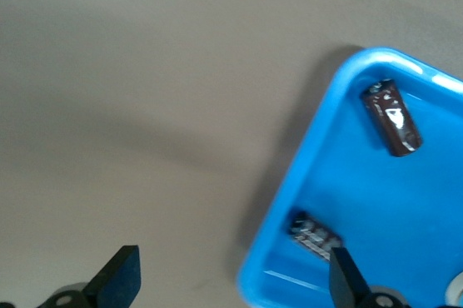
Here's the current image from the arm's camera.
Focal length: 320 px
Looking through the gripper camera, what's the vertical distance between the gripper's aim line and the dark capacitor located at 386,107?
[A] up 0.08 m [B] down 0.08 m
[A] up 0.08 m
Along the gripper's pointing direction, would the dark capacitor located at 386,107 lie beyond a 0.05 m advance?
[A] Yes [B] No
[A] Yes
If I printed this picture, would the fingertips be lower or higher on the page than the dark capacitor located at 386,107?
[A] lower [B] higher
[A] lower
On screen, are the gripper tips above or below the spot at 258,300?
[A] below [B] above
[B] above
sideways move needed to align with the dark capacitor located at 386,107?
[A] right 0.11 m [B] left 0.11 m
[A] right 0.11 m
